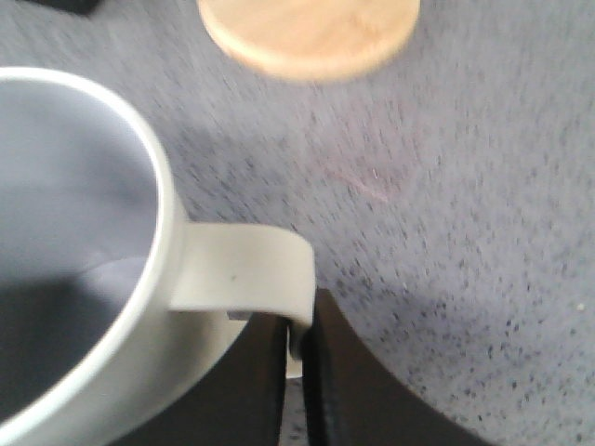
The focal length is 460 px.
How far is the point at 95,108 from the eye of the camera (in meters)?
0.10

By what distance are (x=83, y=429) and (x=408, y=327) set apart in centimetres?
13.5

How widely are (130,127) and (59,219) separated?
0.07 meters

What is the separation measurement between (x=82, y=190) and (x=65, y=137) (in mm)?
26

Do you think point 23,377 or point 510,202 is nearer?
point 23,377

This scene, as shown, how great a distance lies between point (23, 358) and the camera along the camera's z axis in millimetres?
163

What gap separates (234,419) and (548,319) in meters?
0.17

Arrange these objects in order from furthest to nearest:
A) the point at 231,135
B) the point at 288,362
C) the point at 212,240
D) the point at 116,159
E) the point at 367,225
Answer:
the point at 231,135, the point at 367,225, the point at 288,362, the point at 116,159, the point at 212,240

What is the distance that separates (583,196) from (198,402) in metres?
0.22

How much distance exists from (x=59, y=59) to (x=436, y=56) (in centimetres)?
21.5

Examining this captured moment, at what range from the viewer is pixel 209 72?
25.8cm

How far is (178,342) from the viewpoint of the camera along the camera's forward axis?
0.341 feet

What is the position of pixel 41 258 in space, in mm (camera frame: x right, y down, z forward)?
(-87, 16, 159)

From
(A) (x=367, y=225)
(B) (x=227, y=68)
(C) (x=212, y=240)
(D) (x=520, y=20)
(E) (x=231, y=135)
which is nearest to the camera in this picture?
(C) (x=212, y=240)

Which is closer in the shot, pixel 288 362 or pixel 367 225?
pixel 288 362

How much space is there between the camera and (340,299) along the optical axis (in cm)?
19.6

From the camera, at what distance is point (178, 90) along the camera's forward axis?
25.1 cm

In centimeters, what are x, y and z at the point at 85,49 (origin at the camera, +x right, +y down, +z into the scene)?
(-12.0, -9.3, 26.4)

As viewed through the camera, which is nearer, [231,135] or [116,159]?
[116,159]

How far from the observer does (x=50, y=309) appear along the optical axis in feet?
0.56

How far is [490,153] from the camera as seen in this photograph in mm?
234

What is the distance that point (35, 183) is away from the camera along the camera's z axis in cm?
13.3

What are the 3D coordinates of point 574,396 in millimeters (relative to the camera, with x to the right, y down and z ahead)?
(108, 71, 179)
